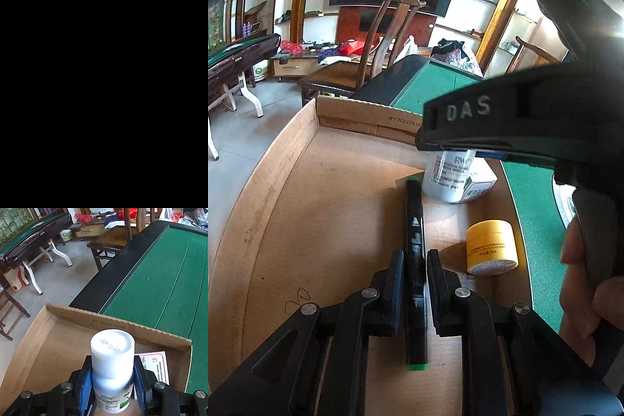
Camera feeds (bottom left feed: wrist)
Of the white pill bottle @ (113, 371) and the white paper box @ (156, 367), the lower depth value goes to the white pill bottle.
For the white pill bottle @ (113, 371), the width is 2.9 centimeters.
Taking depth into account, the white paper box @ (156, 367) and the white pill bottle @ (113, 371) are 5.4 centimeters apart.
